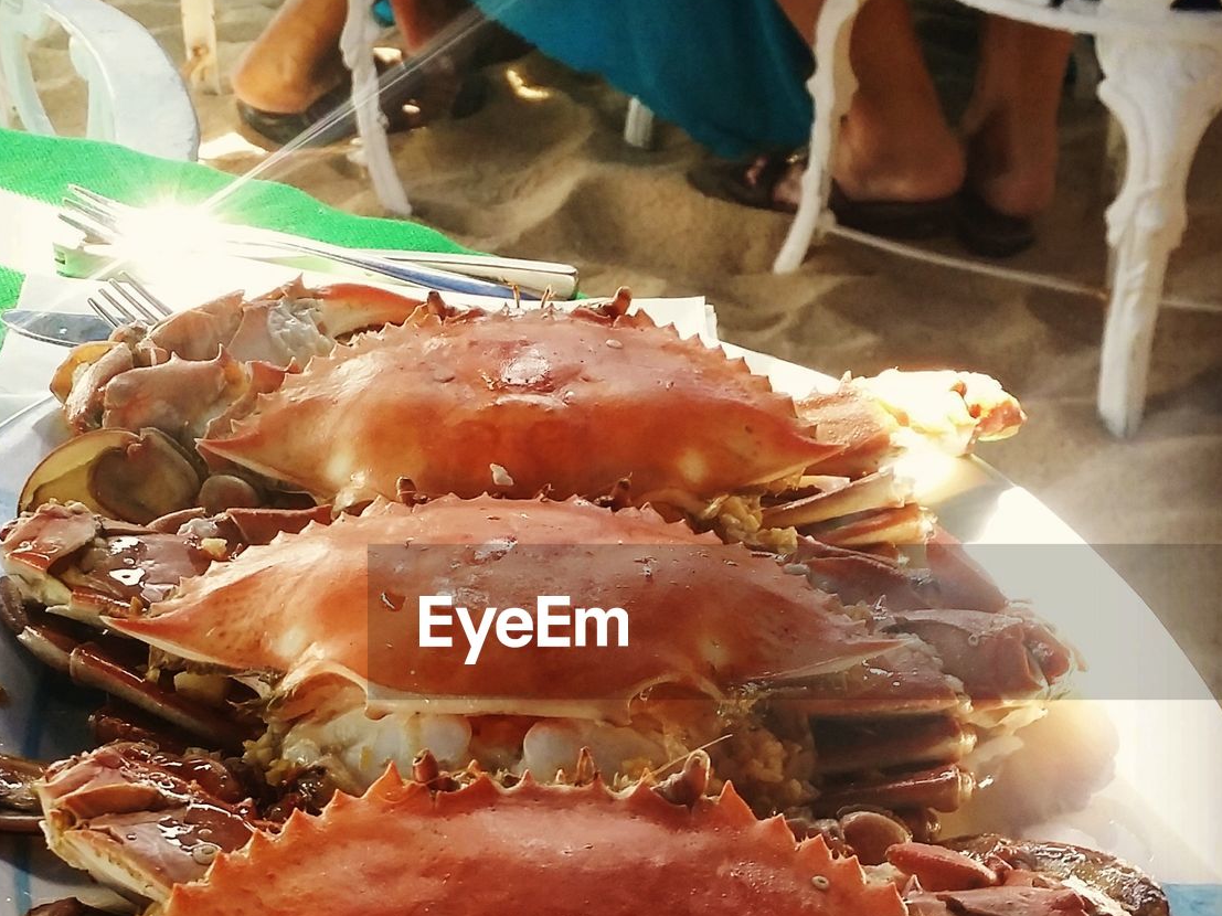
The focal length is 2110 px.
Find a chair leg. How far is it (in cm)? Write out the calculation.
Pixel: (1150, 191)
Endpoints: (1117, 434), (1170, 41)
Apparent span = sqrt((1170 - 1117)^2 + (434 - 41)^2) = 397 px
Actual span ≈ 31.6 cm
Distance = focal length * actual span / apparent span = 2110 * 31.6 / 397 = 167.9 cm
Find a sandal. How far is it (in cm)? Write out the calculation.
Pixel: (783, 196)
Endpoints: (693, 168), (950, 224)
Apparent span = sqrt((950 - 693)^2 + (224 - 168)^2) = 263 px
Actual span ≈ 23.3 cm
Distance = focal length * actual span / apparent span = 2110 * 23.3 / 263 = 186.9 cm
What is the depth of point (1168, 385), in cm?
174.2
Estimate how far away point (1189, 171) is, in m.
1.668
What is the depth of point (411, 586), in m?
1.745
